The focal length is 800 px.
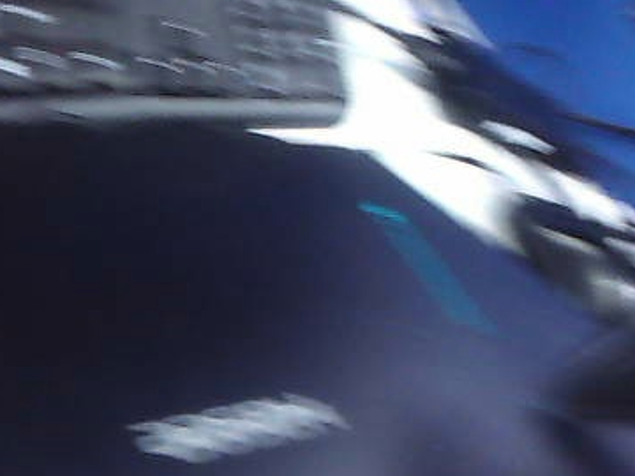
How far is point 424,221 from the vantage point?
395 mm

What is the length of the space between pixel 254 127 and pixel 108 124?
86 millimetres

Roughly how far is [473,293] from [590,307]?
0.092m

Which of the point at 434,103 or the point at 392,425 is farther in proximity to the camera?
the point at 434,103

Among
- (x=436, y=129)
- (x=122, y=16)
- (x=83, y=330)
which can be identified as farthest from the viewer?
(x=436, y=129)

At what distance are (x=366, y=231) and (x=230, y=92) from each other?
97 millimetres

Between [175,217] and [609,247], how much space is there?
0.295 m

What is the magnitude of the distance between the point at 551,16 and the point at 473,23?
0.276 feet

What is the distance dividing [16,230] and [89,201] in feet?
0.104

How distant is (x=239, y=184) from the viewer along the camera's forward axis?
1.109 feet

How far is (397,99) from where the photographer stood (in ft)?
1.648

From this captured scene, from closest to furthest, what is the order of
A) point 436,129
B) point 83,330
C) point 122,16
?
1. point 83,330
2. point 122,16
3. point 436,129

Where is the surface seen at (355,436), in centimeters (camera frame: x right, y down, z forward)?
(1.4, 7.2, 29.0)

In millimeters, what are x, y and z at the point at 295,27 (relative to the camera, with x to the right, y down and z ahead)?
(-12, -113, 431)

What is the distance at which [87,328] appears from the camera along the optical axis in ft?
0.841

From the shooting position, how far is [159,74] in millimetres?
364

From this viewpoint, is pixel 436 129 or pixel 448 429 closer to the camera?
pixel 448 429

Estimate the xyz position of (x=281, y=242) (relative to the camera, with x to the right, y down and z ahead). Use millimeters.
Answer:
(-15, 2, 331)

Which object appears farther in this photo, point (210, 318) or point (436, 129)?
point (436, 129)

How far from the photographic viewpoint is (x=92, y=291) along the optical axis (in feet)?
0.872

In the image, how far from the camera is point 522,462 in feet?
1.083

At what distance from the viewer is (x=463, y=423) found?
0.325 meters

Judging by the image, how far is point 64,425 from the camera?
0.232m
